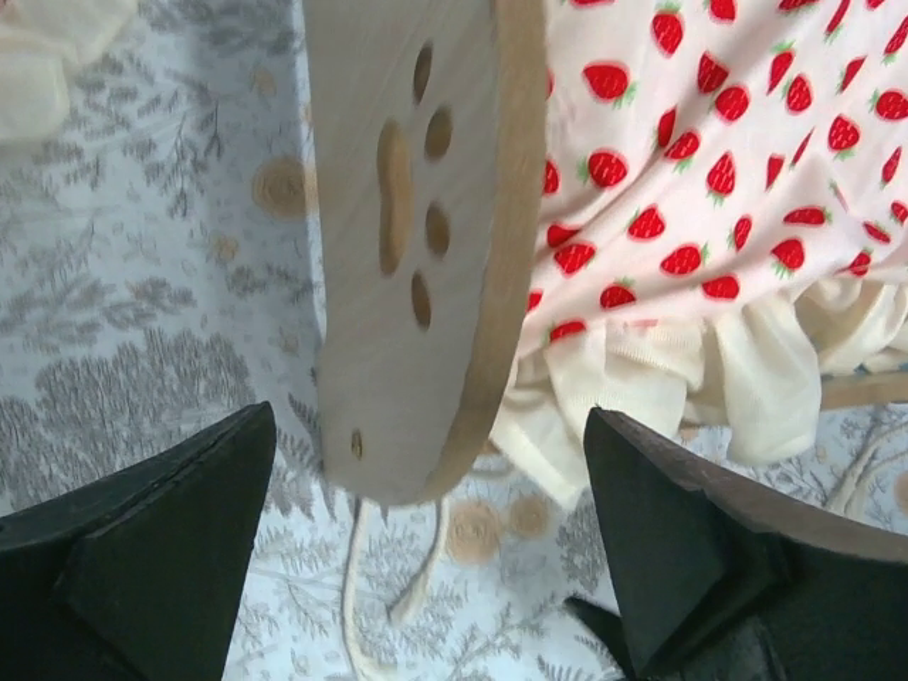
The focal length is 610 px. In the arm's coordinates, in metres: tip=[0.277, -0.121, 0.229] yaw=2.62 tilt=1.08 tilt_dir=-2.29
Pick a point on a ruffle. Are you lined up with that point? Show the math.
Ruffle: pixel (727, 369)
Where the gripper would land if lowered straight down: (305, 440)
Gap right in the image ≈ 0.162 m
Gap up in the image ≈ 0.030 m
Image right, in the arm's axes = (cos(yaw), sin(yaw)) = (cos(2.62), sin(2.62)) = (-0.867, 0.498)
Image up, in the arm's axes = (-sin(yaw), cos(yaw)) = (-0.498, -0.867)
Move = gap right × image right + gap up × image up = 0.162 × (-0.867, 0.498) + 0.030 × (-0.498, -0.867) = (-0.155, 0.055) m
Target = tip + move = (0.277, -0.121) + (-0.155, 0.055) = (0.122, -0.066) m
Length of the move = √((-0.155)² + 0.055²) = 0.164 m
Lined up (within 0.02 m)? 0.164 ≥ 0.02, so no
